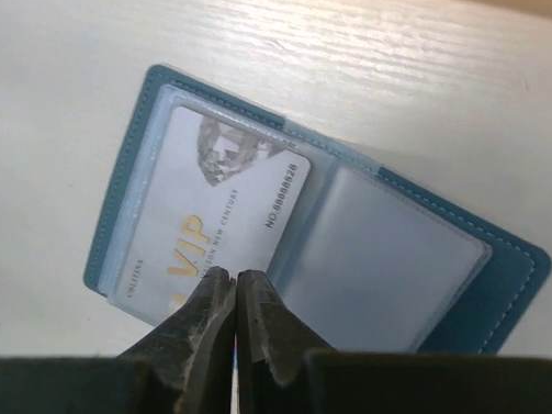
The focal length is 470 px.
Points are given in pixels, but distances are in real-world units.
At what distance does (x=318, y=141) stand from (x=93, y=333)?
0.139 metres

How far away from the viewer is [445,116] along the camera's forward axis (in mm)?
165

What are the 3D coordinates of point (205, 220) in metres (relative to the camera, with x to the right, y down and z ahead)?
(-0.028, 0.005, 0.183)

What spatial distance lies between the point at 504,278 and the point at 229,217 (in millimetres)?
99

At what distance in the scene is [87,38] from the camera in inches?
7.57

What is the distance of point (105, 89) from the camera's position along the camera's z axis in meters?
0.194

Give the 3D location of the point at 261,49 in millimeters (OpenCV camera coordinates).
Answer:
(-6, -58, 176)

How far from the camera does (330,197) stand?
0.174 m

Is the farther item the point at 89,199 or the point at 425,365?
the point at 89,199

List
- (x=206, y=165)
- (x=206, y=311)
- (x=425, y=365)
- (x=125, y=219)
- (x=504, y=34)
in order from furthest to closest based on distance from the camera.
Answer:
(x=125, y=219) > (x=206, y=165) > (x=504, y=34) > (x=206, y=311) > (x=425, y=365)

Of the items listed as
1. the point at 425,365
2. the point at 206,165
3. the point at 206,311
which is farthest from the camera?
the point at 206,165

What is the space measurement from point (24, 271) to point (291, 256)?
0.444 feet

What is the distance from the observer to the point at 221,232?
0.598 ft

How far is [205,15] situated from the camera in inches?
7.03

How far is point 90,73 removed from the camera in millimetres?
194

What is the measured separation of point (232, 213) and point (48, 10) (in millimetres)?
117

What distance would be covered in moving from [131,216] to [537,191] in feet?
0.505

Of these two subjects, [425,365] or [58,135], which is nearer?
[425,365]

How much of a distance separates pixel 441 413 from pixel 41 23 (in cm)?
21.9

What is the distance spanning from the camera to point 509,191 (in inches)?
6.43

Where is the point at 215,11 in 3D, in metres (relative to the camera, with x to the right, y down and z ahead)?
(-0.023, -0.073, 0.177)

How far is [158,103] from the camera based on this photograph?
18.9cm
